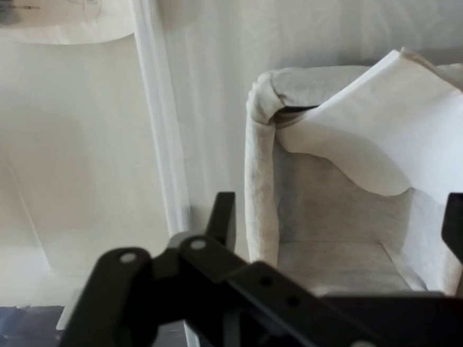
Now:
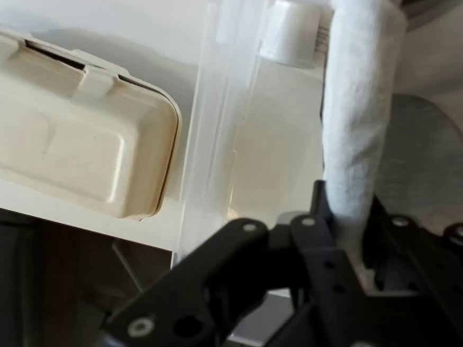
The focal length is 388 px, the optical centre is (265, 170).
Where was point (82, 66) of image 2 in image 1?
out of view
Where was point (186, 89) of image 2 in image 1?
out of view
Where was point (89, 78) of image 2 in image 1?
out of view
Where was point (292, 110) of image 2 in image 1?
[37, 85]
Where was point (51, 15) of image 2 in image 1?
out of view
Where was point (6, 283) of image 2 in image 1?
out of view
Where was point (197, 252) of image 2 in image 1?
on the gripper
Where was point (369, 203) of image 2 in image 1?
on the gripper
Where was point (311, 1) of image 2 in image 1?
out of view
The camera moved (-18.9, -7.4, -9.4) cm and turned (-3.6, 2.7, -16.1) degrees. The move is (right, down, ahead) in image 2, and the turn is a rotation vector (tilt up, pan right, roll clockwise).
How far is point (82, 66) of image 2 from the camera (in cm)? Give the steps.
Match in image 1: out of view, so can't triangulate
Estimated depth ≈ 35.5 cm
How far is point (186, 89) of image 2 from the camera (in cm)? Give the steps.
Match in image 1: out of view, so can't triangulate
Estimated depth ≈ 38.7 cm
